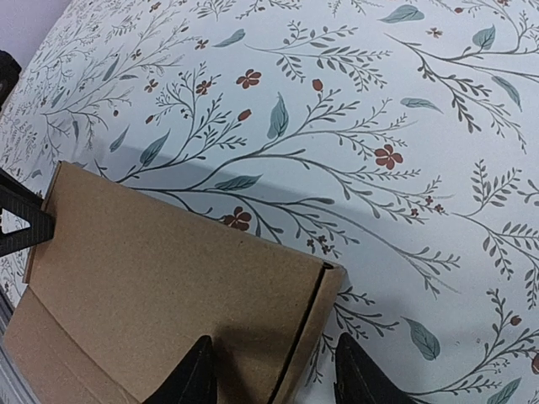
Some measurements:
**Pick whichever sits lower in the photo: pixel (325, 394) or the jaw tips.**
Pixel (325, 394)

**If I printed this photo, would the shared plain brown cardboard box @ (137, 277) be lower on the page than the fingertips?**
No

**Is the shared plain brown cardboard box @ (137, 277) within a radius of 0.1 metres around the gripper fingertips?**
Yes

